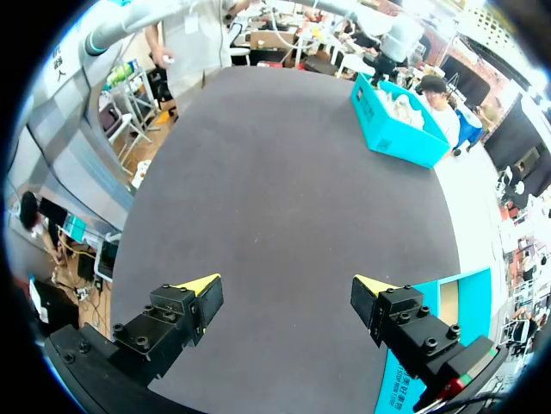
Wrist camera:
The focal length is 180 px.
The shoe-filled box @ (393, 130) is how far from the camera? Give it in millimetres. No need to be exact.
418 mm

The mat @ (284, 172) is how far from the camera? Give it in millimetres. No need to be exact.
425 mm

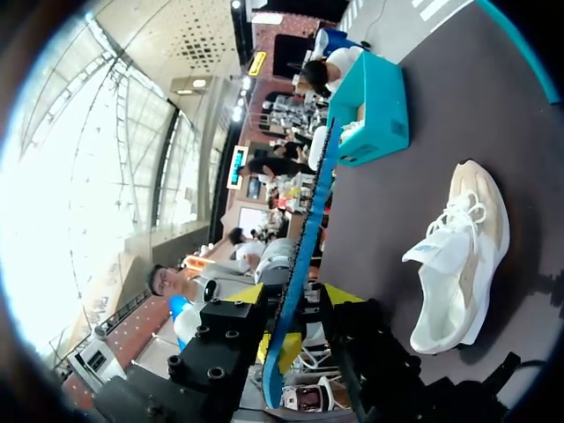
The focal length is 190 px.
The spot at (309, 124) is how far from the camera? Give it in millimetres. No need to be exact.
3917 mm

The spot at (184, 184) is how far from the camera? Give it in millimetres. No need to be exact.
5502 mm

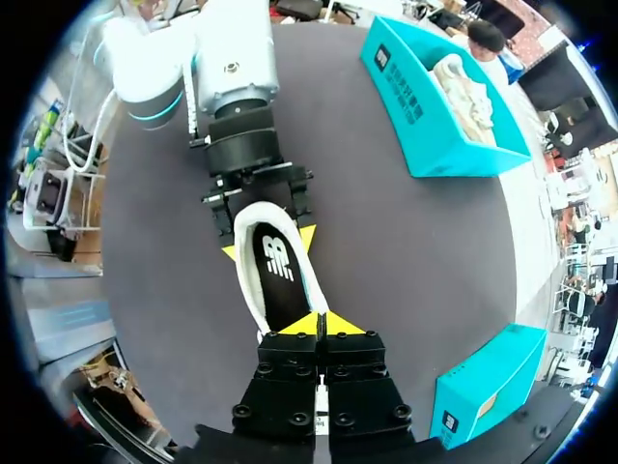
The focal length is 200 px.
The spot at (401, 342) is how far from the camera? Give it in millimetres. No need to be exact.
296 mm

The dark insole @ (281, 280) is how far from the camera? Give it in millimetres. No need to be exact.
250 mm

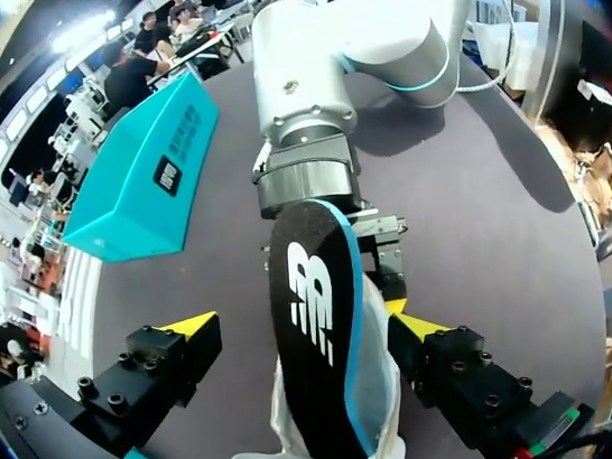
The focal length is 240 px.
The shoe @ (382, 401) is how far from the camera? Give it in millimetres. No need to be exact.
114 mm

The insole @ (315, 289) is how far from the camera? Give it in millimetres. No need to be exact.
106 mm

